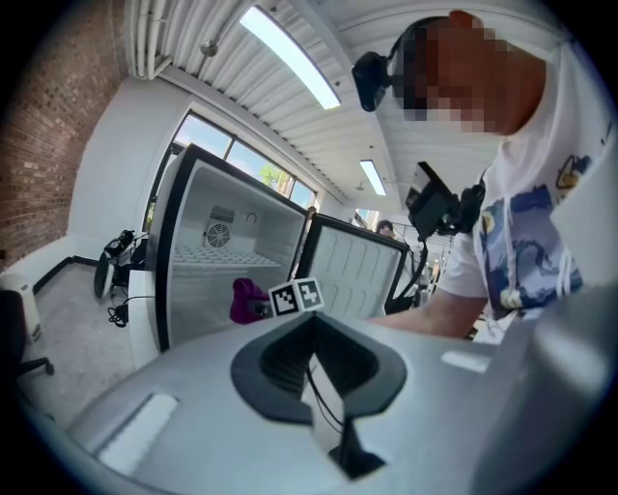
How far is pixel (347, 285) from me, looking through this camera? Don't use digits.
twenty inches

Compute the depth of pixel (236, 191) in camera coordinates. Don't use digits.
thirteen inches

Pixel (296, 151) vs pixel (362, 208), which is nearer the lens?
pixel (296, 151)

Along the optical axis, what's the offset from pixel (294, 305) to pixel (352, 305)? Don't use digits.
ten inches

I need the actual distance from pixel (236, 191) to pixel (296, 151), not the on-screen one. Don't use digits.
one hundred fifteen inches

